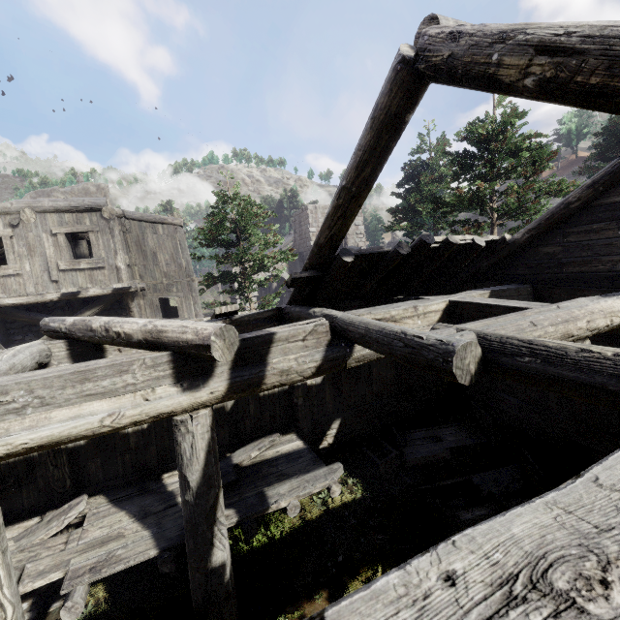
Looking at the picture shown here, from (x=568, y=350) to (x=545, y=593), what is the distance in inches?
90.1

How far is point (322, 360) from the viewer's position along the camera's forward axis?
15.3ft

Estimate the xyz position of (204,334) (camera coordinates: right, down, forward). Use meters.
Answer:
(-1.20, 0.28, 3.53)

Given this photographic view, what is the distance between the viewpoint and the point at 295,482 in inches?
224

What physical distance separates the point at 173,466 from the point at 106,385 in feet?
12.4

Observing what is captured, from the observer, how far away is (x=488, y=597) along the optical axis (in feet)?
2.28

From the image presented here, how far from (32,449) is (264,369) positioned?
2.66 m

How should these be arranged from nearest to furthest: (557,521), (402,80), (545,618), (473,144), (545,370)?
(545,618), (557,521), (545,370), (402,80), (473,144)

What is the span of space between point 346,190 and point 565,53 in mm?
2657

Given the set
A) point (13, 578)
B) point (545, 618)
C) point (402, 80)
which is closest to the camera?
point (545, 618)

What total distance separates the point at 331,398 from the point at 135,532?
4.63m

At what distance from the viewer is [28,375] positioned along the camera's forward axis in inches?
136

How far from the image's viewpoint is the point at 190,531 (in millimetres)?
4215

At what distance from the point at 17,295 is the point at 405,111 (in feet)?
40.8

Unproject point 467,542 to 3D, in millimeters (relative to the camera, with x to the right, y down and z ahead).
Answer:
(422, 621, 830)

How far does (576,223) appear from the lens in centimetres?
595

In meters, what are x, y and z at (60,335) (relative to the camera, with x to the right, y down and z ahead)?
(-4.49, 0.46, 5.57)

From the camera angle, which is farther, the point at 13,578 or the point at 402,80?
the point at 13,578

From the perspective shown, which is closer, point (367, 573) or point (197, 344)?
point (197, 344)

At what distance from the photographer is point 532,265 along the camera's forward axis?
673 cm

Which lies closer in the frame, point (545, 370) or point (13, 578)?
point (545, 370)

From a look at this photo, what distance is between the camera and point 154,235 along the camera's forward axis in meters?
13.5

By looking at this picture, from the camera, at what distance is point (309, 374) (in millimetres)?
4648
